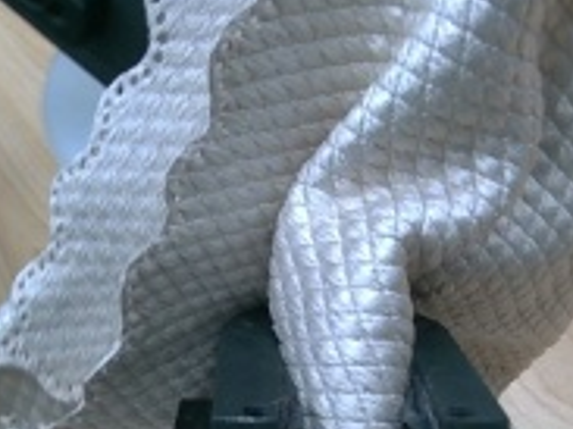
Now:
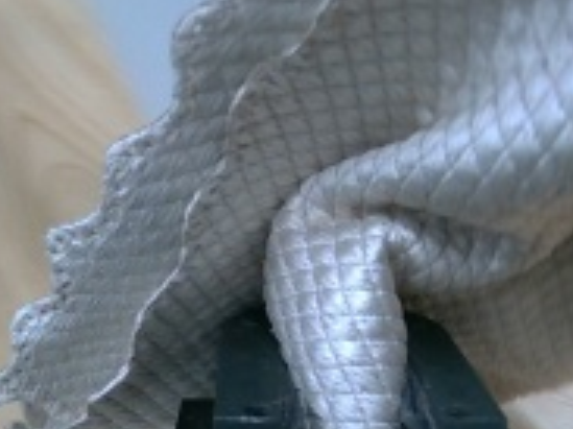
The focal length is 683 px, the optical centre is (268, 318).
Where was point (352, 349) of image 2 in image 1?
moved
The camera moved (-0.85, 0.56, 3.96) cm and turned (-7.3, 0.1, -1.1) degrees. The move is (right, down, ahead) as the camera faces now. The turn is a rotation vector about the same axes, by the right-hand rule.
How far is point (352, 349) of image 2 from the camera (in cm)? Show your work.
Same point in image 1: it moved, so can't triangulate
Depth ~ 7.9 cm
